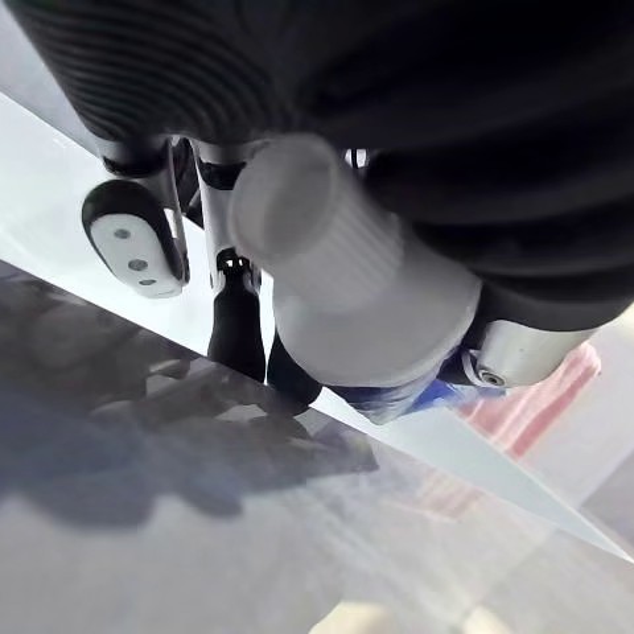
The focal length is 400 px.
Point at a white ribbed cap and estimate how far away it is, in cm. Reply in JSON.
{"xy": [304, 221], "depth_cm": 6.0}
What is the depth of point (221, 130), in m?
0.078
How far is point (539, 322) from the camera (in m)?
0.073
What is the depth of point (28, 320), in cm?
8.2
